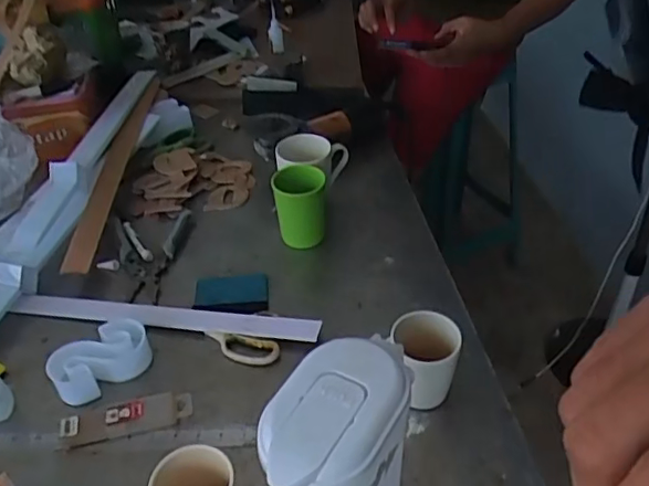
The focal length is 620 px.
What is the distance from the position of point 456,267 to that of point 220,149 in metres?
0.969

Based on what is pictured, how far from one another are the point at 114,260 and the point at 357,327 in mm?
377

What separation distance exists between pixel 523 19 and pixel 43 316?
98.5 centimetres

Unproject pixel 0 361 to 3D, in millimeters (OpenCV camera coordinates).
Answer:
(-404, 148, 783)

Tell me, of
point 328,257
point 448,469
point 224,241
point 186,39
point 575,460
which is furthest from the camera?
point 186,39

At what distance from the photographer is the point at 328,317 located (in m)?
0.826

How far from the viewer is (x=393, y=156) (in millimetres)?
1127

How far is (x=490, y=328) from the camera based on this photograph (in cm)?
181.1

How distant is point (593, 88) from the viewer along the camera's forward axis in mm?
1194

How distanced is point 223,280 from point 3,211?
1.346 feet

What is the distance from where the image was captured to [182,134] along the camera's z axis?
1.211 metres

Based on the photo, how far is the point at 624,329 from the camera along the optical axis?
21.4 cm

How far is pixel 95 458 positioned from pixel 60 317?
9.49 inches

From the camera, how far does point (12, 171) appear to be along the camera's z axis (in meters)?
0.983

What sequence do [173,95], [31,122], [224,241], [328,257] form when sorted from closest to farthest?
[328,257] → [224,241] → [31,122] → [173,95]

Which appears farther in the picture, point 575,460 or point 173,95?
point 173,95

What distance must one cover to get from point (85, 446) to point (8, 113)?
700 mm

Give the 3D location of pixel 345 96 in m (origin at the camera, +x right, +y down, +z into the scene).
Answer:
(0.041, -0.286, 1.216)

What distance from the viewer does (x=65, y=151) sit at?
1.189m

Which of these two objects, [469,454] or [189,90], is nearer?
[469,454]

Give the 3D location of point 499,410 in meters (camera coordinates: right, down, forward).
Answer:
(0.193, 0.185, 0.684)

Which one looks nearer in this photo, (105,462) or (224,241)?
(105,462)

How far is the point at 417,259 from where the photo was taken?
90.3 cm
